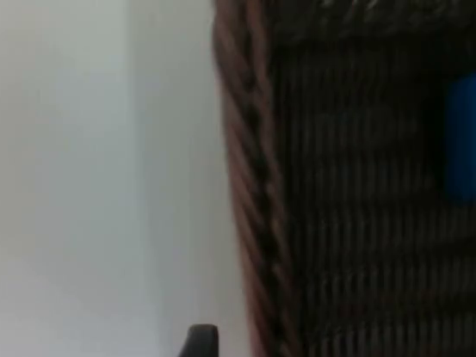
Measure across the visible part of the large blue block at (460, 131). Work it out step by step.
Actual span ≈ 5.2 cm
Edge pixels: (460, 80), (460, 199)
Span in pixels = 199 - 80 = 119 px
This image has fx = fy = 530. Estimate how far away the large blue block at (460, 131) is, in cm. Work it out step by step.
Depth = focal length · actual span / span in pixels = 530 · 5.2 / 119 = 23.2 cm
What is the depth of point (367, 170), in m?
0.23
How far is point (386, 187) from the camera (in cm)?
23.4
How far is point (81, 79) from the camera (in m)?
0.23
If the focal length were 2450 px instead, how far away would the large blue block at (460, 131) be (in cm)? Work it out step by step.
Depth = focal length · actual span / span in pixels = 2450 · 5.2 / 119 = 107.1 cm
